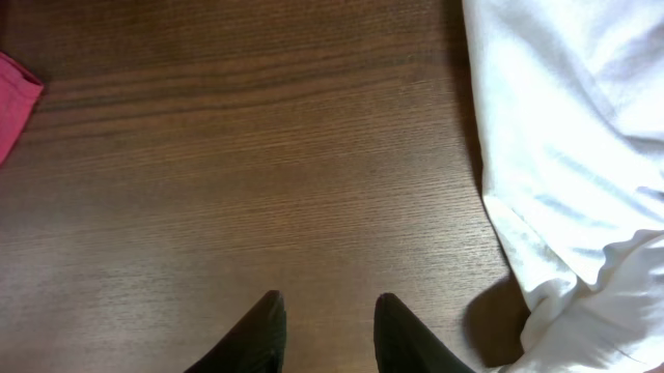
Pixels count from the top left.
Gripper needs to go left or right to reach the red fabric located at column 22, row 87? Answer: left
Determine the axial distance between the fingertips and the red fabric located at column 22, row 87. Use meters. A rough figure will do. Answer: 0.14 m
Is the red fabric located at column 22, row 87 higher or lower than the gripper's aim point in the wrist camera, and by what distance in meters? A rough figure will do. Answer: 0.04 m up
